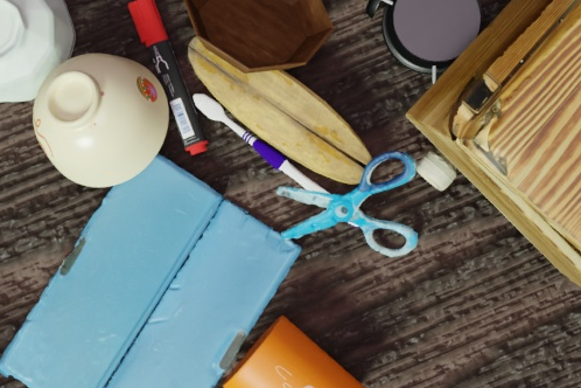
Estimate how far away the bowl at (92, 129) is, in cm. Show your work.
Edge pixels: (31, 118), (170, 118)
Actual span across the line of sight ≈ 11.7 cm
Apparent span = 170 − 31 = 139 px
Focal length ≈ 1070 px
Depth = focal length × actual span ÷ apparent span = 1070 × 11.7 ÷ 139 = 90.1 cm
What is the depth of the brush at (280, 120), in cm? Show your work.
Edge pixels: (188, 45), (363, 167)
Actual span across the line of sight ≈ 18.6 cm
Apparent span = √((363 − 188)² + (167 − 45)²) = 213 px
Depth = focal length × actual span ÷ apparent span = 1070 × 18.6 ÷ 213 = 93.4 cm
